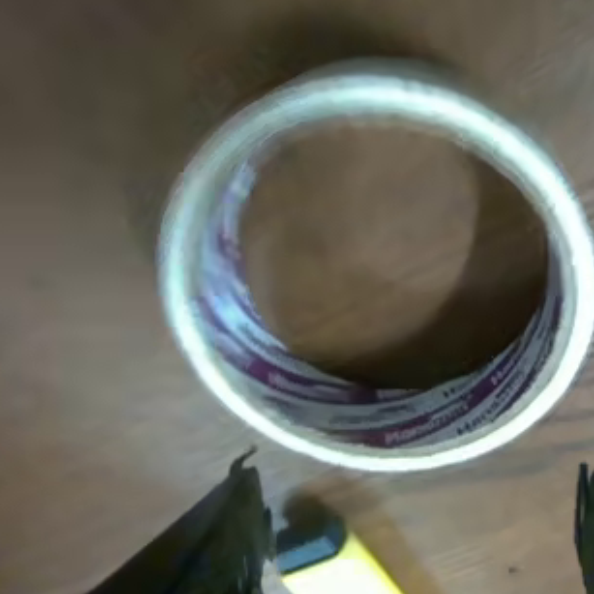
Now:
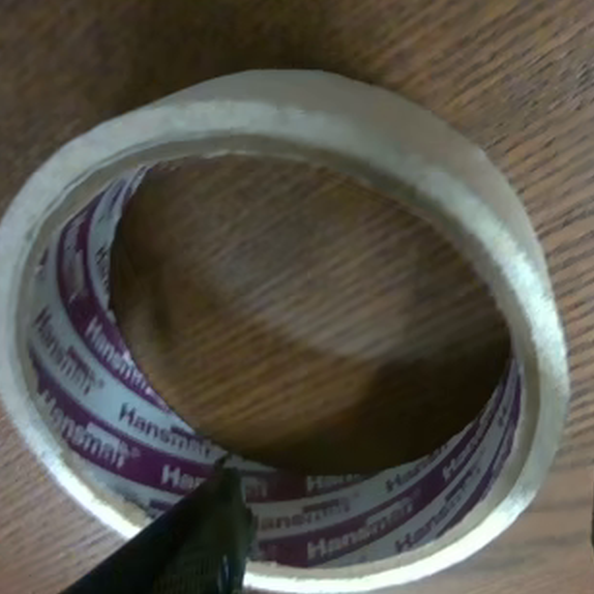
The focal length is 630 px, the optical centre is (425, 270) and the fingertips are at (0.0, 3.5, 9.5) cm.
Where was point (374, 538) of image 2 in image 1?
[438, 428]
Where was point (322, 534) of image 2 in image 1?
[396, 427]
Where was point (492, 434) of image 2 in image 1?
[532, 347]
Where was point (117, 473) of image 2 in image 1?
[244, 371]
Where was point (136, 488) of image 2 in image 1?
[256, 384]
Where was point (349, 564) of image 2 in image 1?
[420, 445]
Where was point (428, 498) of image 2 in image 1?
[480, 398]
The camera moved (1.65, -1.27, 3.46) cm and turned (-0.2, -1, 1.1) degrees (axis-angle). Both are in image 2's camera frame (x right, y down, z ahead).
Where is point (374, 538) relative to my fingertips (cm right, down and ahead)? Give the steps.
Match in image 1: (438, 428)
Lens distortion: small
With the camera's turn undone = (438, 428) rotated by (0.2, 1, -1.1) degrees = (452, 425)
Parallax in y = 425 - 538 = -113 px
Pixels from centre = 425 - 270 = 155 px
Depth = (focal length * move down - pixels from centre * move ahead) / parallax = (630 * (-1.27) - 155 * 3.46) / (-113) = (-800.1 - 536.3) / (-113) = -1336.4 / (-113) = 11.8 cm
Right of the camera = (x - centre x) * depth / focal length = (374 - 425) * 11.8 / 630 = -1.0 cm
Down from the camera = (y - centre y) * depth / focal length = (538 - 270) * 11.8 / 630 = 5.0 cm
Offset = (right, down, depth) - fingertips = (-1.0, 5.0, 11.8) - (0.0, 3.5, 9.5) = (-1.0, 1.5, 2.3) cm
Between the fingers? no
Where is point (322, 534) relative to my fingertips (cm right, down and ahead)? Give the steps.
Match in image 1: (396, 427)
Lens distortion: small
With the camera's turn undone = (396, 427) rotated by (0.2, 1, -1.1) degrees = (410, 425)
Parallax in y = 425 - 534 = -109 px
Pixels from centre = 425 - 270 = 155 px
Depth = (focal length * move down - pixels from centre * move ahead) / parallax = (630 * (-1.27) - 155 * 3.46) / (-109) = (-800.1 - 536.3) / (-109) = -1336.4 / (-109) = 12.3 cm
Right of the camera = (x - centre x) * depth / focal length = (322 - 425) * 12.3 / 630 = -2.0 cm
Down from the camera = (y - centre y) * depth / focal length = (534 - 270) * 12.3 / 630 = 5.2 cm
Offset = (right, down, depth) - fingertips = (-2.0, 5.2, 12.3) - (0.0, 3.5, 9.5) = (-2.0, 1.7, 2.8) cm
Between the fingers? no
